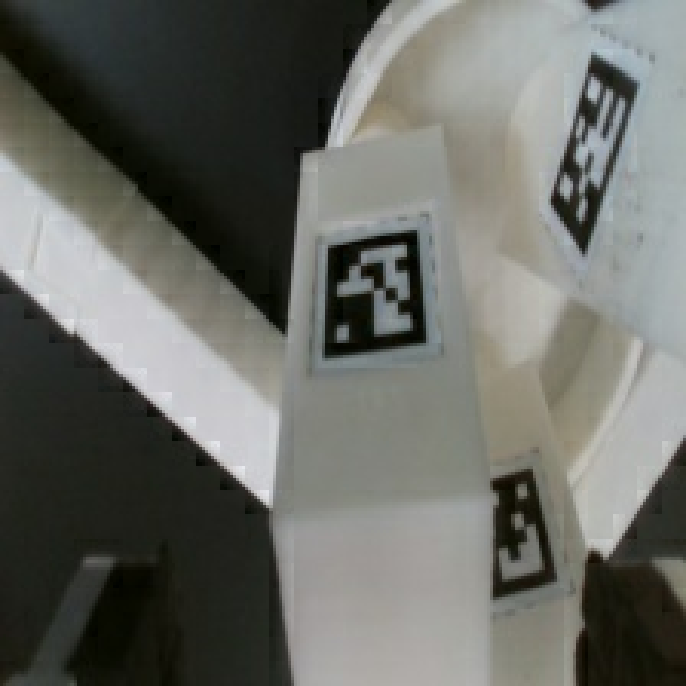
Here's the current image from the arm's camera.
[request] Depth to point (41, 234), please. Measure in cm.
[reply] 14.1 centimeters.
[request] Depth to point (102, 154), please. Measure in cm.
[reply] 16.6 centimeters.
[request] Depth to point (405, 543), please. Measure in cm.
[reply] 7.6 centimeters.
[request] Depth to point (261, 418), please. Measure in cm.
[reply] 15.4 centimeters.
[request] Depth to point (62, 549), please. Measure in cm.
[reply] 20.8 centimeters.
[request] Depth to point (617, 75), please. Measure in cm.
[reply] 9.5 centimeters.
